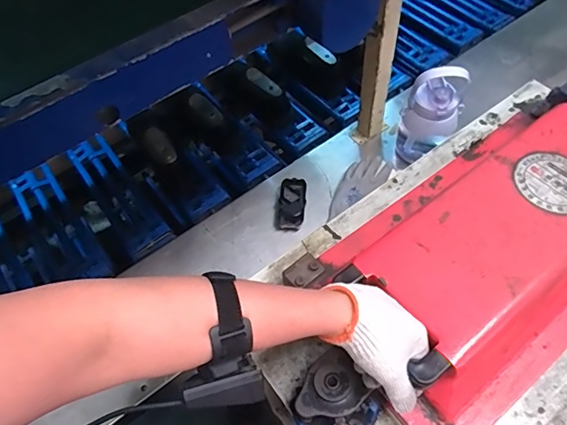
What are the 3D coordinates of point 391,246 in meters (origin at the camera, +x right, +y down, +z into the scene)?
(0.127, 0.040, 0.527)

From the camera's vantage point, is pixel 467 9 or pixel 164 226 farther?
pixel 467 9

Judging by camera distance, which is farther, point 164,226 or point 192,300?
point 164,226

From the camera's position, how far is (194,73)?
0.618 metres

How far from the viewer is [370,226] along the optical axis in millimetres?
647

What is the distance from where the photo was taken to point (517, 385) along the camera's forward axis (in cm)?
51.7

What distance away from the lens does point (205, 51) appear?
1.993 feet

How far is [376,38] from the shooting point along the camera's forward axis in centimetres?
77.6

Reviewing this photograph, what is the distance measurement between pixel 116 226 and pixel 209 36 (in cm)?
76.6

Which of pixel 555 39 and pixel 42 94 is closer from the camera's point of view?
pixel 42 94

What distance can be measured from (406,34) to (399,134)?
0.395 m

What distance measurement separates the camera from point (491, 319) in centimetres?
47.7

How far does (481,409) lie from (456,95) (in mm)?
552

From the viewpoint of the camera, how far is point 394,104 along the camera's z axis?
1.068m

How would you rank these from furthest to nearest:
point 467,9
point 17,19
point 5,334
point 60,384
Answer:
point 467,9, point 17,19, point 60,384, point 5,334

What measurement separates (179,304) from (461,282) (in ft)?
1.027

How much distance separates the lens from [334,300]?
0.420 metres

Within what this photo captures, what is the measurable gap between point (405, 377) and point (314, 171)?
22.06 inches

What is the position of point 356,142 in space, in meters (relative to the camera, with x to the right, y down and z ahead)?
(0.161, -0.155, 0.988)

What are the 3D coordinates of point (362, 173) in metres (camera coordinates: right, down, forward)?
(0.160, -0.079, 0.904)

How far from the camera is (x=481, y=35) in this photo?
46.63 inches

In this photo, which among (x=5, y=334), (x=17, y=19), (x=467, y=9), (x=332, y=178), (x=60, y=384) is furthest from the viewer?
(x=467, y=9)

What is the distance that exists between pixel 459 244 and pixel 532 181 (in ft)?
0.468
